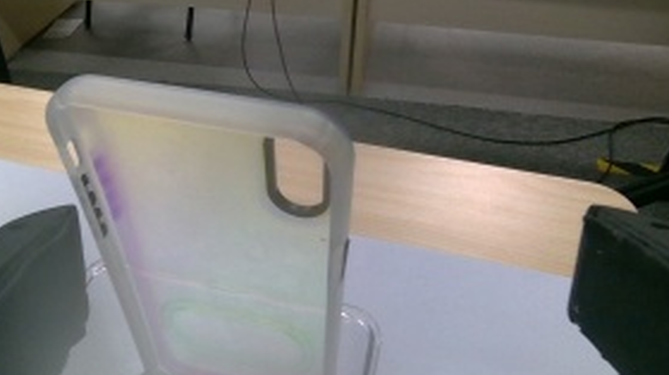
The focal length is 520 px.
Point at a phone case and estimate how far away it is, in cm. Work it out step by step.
Position in the image: (223, 256)
Edge pixels: (94, 231), (343, 261)
Size in the image = √((343 - 94)² + (261 - 231)²) = 251 px
True size ≈ 7.2 cm
Distance from the camera = focal length · true size / size in the image = 520 · 7.2 / 251 = 14.9 cm
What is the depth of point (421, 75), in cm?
166.5
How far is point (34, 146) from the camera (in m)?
0.377
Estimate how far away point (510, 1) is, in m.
1.255
